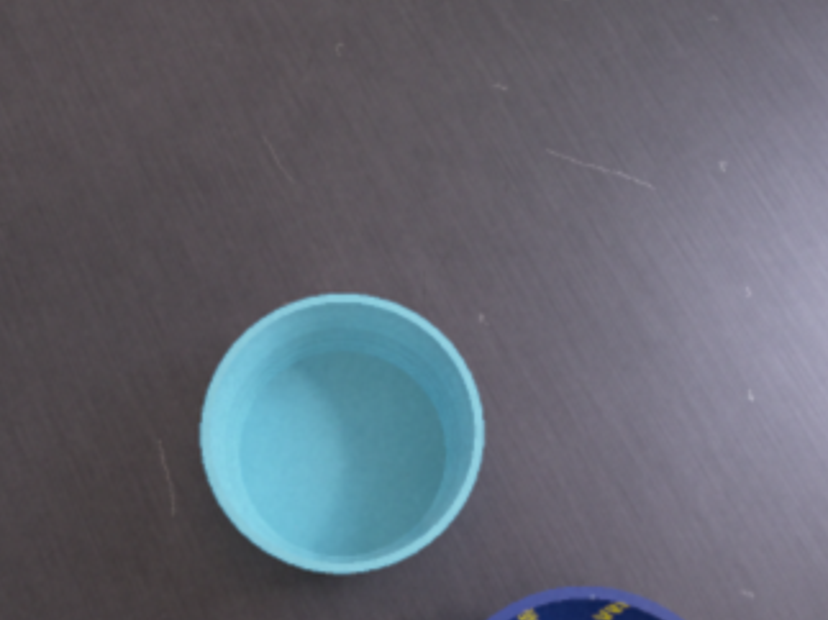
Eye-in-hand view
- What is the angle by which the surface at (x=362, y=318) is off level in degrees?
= 84
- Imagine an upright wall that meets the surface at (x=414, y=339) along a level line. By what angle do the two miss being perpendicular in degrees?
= 84
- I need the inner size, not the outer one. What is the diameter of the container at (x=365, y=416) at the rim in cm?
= 7.3
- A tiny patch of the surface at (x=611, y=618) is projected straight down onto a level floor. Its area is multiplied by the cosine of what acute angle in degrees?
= 63
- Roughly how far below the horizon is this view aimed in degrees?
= 72
